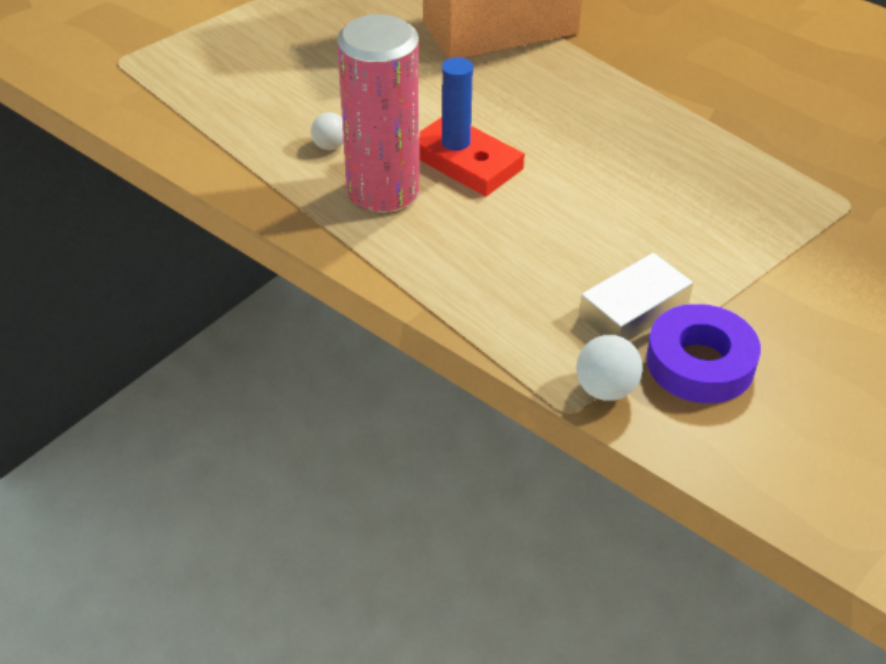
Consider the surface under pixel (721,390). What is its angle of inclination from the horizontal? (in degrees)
90°.
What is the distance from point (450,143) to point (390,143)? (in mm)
83 millimetres.
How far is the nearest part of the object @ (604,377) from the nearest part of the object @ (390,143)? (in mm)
193 millimetres.
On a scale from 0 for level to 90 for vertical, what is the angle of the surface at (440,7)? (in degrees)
90°.
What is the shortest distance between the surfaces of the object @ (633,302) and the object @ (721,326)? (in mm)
7 millimetres.
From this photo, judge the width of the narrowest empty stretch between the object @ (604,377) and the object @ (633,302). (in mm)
17 millimetres.
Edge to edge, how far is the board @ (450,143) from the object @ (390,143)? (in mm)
20 millimetres.
